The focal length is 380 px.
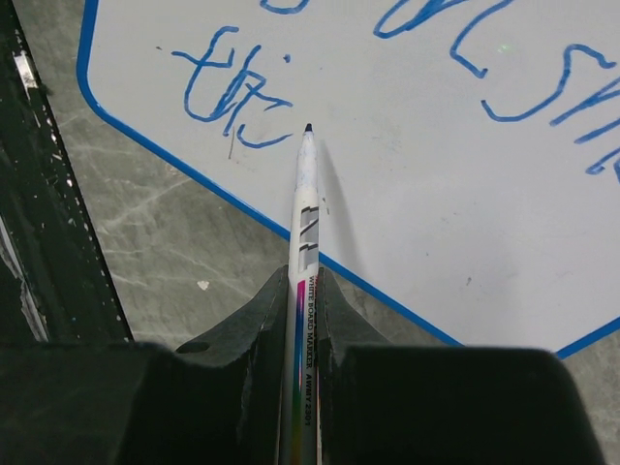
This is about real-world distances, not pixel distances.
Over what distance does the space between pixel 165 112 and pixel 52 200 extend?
0.189 metres

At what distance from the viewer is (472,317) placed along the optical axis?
0.730ft

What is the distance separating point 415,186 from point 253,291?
0.648 feet

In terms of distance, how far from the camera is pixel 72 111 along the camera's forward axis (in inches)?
12.27

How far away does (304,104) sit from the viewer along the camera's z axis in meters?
0.177

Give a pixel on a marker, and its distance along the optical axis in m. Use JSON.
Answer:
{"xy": [305, 194], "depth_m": 0.141}

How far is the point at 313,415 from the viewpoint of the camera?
10.3 cm

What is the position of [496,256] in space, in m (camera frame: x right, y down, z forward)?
(0.093, 0.013, 0.198)

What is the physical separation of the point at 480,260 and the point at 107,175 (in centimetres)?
29.5

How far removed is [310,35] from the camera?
0.529 ft

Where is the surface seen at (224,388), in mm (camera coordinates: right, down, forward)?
(-12, 20, 48)

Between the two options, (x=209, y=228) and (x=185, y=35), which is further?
(x=209, y=228)

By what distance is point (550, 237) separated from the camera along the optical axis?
0.187 m

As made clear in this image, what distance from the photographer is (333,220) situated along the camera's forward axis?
206 mm

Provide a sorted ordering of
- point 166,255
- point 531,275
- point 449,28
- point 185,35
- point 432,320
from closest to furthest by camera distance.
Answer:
point 449,28 → point 185,35 → point 531,275 → point 432,320 → point 166,255

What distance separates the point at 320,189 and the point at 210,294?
0.601ft

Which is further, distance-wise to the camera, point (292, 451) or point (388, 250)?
point (388, 250)

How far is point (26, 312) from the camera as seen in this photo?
12.43 inches
